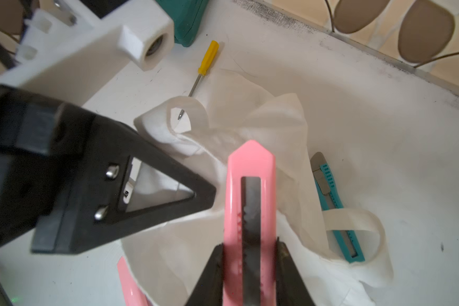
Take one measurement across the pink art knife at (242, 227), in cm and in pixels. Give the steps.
True size ~ 2.5 cm
Endpoints: (224, 227), (275, 228)
Size in pixels = sqrt((275 - 224)**2 + (228 - 227)**2) = 51 px
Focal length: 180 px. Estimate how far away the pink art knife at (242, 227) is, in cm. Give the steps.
Distance = focal length * true size / size in pixels = 180 * 2.5 / 51 = 8.8 cm
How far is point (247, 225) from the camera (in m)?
0.087
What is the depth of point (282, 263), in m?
0.079
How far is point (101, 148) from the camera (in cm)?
8.5
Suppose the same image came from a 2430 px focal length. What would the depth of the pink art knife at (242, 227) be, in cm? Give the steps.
Distance = focal length * true size / size in pixels = 2430 * 2.5 / 51 = 119.1 cm
